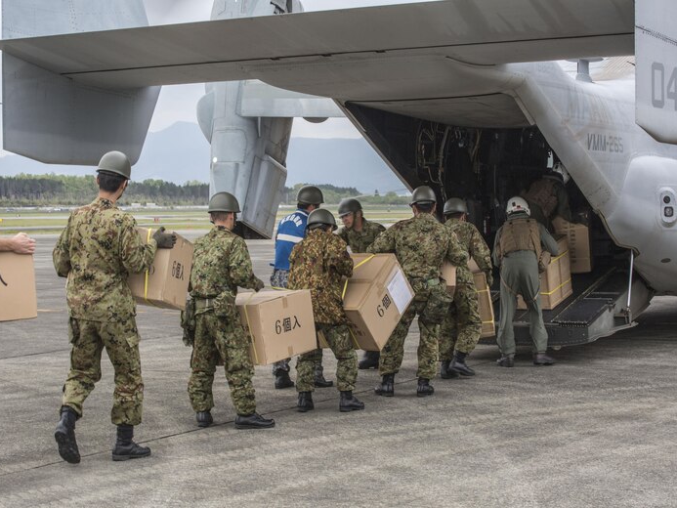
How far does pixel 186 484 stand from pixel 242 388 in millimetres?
1400

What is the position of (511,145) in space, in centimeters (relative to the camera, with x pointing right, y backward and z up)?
(222, -1168, 140)

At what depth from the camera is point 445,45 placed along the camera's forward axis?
23.7ft

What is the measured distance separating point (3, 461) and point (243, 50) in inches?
148

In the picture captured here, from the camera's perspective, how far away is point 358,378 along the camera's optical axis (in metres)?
8.83

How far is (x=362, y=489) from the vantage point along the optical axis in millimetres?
5057

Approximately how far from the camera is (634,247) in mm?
10123

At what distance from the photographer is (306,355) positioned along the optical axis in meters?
7.27

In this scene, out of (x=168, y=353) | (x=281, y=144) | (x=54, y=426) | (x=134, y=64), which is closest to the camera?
(x=54, y=426)

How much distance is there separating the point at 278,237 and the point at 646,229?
4.23 meters

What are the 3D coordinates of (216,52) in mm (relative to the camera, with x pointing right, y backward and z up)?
(-1028, -7606, 1698)

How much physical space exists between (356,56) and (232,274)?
7.53 feet

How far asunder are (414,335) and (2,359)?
5044 millimetres

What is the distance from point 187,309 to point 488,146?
599 cm

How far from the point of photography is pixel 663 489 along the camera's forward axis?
198 inches

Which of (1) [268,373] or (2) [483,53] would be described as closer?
(2) [483,53]

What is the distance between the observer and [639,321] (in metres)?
12.8

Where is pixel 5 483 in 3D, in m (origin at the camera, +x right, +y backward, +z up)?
(-1.94, -5.25, -1.34)

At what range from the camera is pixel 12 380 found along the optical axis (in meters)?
8.52

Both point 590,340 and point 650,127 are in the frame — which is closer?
point 650,127

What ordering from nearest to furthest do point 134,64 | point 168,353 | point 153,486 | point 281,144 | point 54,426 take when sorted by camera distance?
point 153,486, point 54,426, point 134,64, point 168,353, point 281,144

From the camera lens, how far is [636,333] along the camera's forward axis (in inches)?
459

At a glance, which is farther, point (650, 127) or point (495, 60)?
point (495, 60)
